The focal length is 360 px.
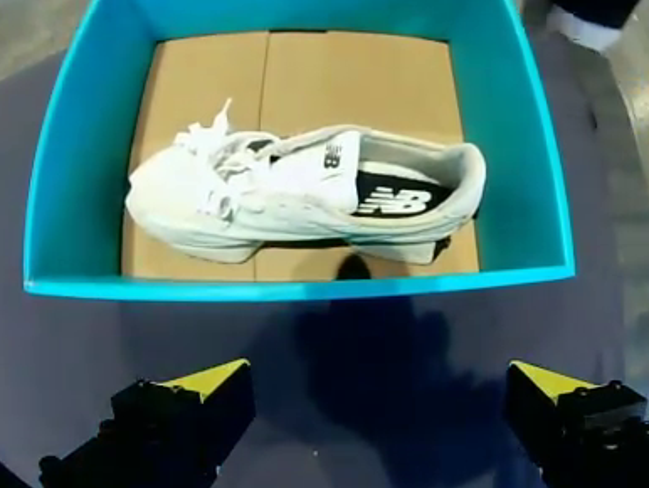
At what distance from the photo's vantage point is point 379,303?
1.037 ft

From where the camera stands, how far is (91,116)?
0.248 meters

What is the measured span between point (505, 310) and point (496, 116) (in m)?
0.189

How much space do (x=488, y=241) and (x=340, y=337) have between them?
15.9cm

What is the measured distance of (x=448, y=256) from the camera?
31.5 centimetres

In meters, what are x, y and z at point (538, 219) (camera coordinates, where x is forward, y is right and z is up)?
(0.217, 0.150, 0.017)

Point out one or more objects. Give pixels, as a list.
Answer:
- box (300,278)

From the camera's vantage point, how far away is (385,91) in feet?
1.101

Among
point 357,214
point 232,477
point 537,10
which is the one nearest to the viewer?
point 357,214

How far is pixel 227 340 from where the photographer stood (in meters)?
0.310

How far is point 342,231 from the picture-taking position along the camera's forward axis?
8.54 inches

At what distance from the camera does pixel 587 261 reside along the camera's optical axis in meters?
0.325

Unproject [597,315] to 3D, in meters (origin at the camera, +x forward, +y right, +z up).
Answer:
(0.317, 0.314, -0.087)

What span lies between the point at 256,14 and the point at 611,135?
480mm

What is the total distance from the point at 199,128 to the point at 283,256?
133 millimetres

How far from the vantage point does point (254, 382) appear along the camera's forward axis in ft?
0.999

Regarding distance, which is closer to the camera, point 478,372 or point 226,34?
point 478,372

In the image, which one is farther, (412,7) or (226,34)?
(226,34)
